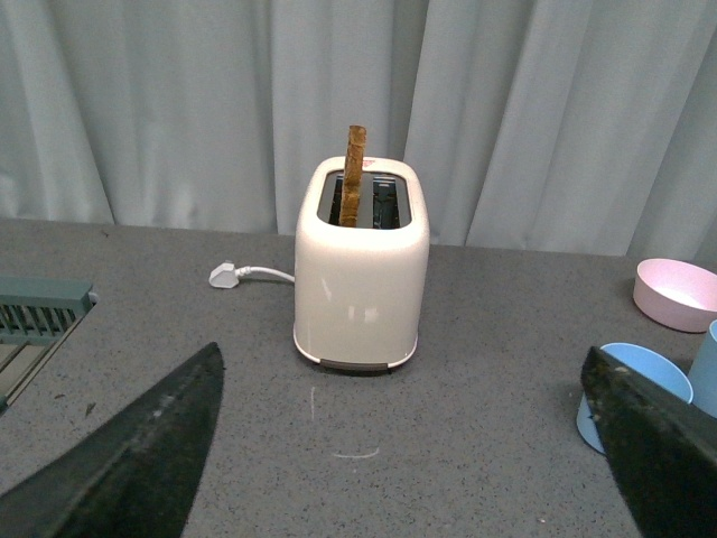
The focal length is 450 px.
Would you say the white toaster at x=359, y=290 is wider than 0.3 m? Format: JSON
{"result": false}
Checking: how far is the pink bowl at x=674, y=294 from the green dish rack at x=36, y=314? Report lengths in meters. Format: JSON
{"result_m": 0.879}
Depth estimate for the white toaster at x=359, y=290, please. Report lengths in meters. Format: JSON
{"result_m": 0.414}
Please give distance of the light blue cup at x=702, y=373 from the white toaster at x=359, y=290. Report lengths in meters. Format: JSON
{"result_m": 0.367}
